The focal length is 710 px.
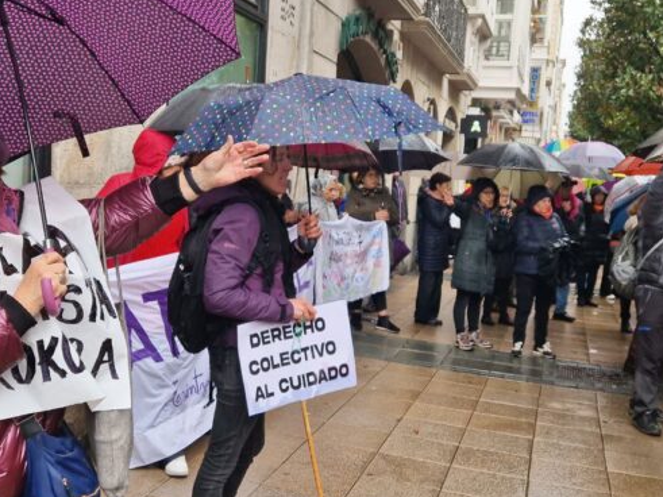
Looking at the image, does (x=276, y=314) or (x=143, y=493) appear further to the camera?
(x=143, y=493)

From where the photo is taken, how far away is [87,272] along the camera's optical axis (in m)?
2.02

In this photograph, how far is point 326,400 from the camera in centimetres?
584

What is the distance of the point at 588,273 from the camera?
39.3ft

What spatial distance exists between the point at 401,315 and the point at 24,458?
8.43 meters

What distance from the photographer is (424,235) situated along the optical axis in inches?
354

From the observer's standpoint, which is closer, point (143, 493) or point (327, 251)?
point (143, 493)

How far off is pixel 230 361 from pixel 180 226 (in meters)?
1.59

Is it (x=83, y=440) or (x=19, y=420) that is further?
(x=83, y=440)

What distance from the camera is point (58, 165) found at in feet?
14.9

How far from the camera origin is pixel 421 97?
16.2m

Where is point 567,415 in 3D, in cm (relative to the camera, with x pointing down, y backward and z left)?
(136, -595, -192)

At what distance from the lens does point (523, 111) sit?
4383cm

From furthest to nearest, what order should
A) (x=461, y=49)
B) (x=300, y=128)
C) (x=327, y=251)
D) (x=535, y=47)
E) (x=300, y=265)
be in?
1. (x=535, y=47)
2. (x=461, y=49)
3. (x=327, y=251)
4. (x=300, y=265)
5. (x=300, y=128)

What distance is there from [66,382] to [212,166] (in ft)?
2.64

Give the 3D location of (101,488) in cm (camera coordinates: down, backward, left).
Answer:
(68, -199, 66)

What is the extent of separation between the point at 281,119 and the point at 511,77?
26.1 metres

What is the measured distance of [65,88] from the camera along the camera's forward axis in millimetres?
2246

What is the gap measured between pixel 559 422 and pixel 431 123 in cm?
344

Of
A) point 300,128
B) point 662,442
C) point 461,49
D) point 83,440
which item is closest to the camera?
point 300,128

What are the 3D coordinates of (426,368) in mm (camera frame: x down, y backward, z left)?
(1196, -7208, -938)

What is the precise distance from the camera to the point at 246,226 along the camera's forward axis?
2.79 metres

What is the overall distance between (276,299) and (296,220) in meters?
0.68
